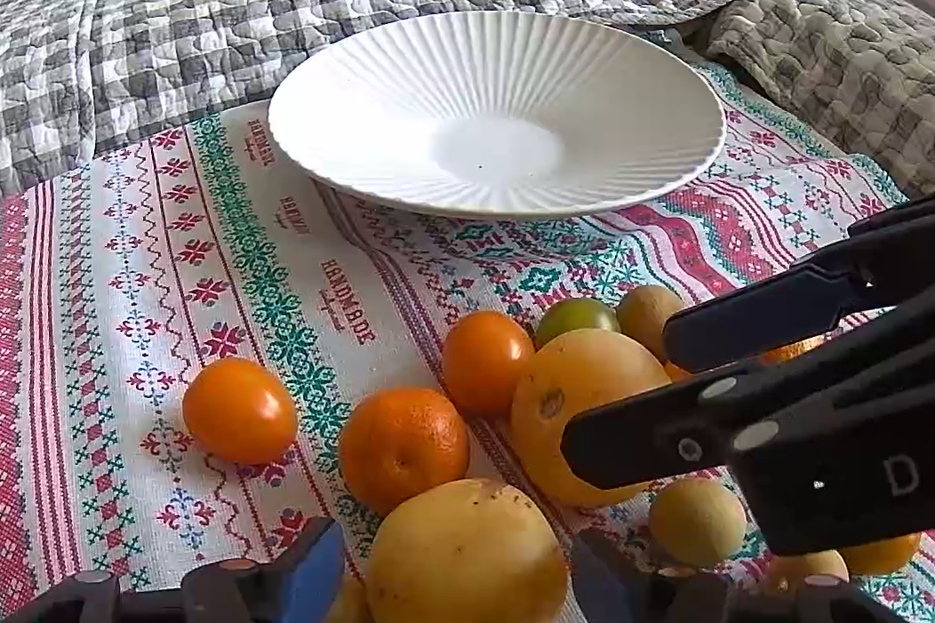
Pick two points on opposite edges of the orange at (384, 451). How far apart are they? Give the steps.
Real span ≈ 3.7 cm
Edge pixels: (342, 472), (459, 415)
Apparent span = √((459 - 342)² + (472 - 415)²) = 130 px
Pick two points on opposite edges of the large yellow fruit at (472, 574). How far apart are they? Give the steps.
Real span ≈ 5.0 cm
Edge pixels: (372, 615), (558, 541)
Apparent span = √((558 - 372)² + (615 - 541)²) = 200 px
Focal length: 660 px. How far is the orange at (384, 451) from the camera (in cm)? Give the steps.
Distance from the camera = focal length × real span / apparent span = 660 × 3.7 / 130 = 18.8 cm
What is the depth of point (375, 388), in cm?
23.0
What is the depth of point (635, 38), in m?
0.327
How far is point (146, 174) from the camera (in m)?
0.316
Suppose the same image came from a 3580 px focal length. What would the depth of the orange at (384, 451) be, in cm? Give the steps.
Distance from the camera = focal length × real span / apparent span = 3580 × 3.7 / 130 = 101.9 cm
